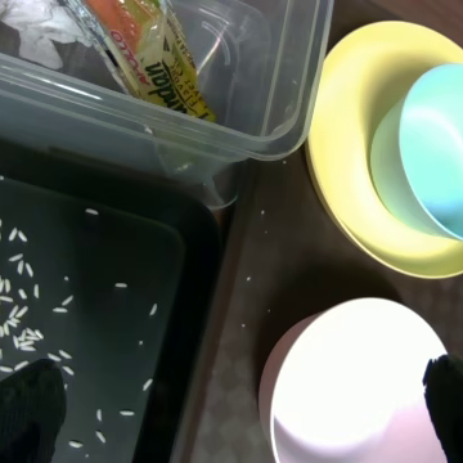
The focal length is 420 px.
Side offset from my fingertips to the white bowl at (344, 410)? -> Right by 0.065m.
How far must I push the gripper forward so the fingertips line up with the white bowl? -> 0.117m.
